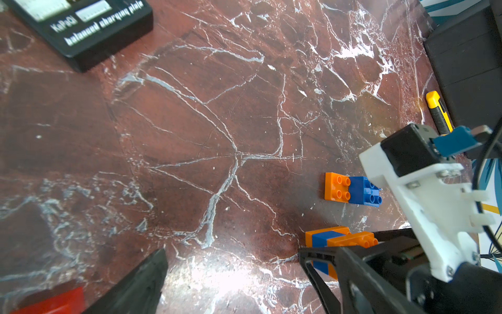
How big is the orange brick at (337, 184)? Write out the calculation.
Actual span ≈ 3.1 cm
Endpoints: (337, 201), (338, 174)
Apparent span = √((338 - 337)² + (201 - 174)²) = 27 px
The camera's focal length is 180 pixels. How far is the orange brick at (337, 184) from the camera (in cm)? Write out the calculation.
Distance = focal length × actual span / apparent span = 180 × 3.1 / 27 = 20.7 cm
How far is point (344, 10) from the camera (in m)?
0.28
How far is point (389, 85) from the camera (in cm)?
32.7
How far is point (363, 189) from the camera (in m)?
0.21
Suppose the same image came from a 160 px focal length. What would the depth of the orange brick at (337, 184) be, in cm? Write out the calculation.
Distance = focal length × actual span / apparent span = 160 × 3.1 / 27 = 18.4 cm
